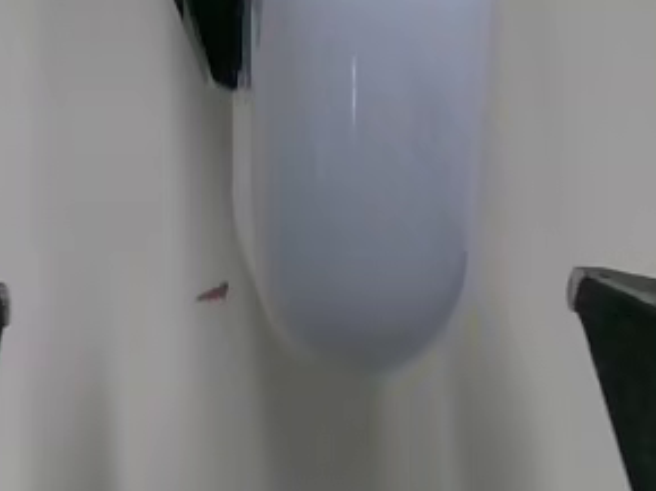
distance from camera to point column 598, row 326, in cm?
About 9.9 cm.
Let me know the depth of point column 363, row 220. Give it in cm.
About 8.7 cm.
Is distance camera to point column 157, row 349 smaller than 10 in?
Yes.
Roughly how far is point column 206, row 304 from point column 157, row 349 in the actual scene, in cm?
About 1.4 cm.
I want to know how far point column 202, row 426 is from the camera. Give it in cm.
About 17.7 cm.
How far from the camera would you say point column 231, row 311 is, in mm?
About 182 mm.
